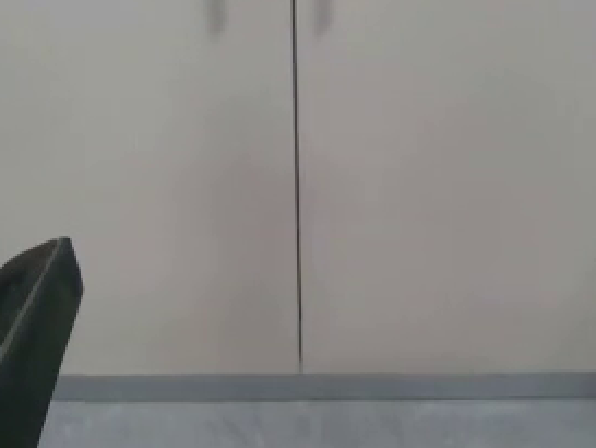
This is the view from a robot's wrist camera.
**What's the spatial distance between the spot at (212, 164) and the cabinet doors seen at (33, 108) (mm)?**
Somewhere around 157 millimetres.

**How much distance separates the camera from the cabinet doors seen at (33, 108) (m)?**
The depth is 0.605 metres.

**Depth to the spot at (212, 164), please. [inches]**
25.5 inches from the camera.

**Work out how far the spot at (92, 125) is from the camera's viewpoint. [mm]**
Maybe 618 millimetres.

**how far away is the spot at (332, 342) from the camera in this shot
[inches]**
It's 32.0 inches away.

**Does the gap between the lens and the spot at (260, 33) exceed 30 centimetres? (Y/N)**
Y

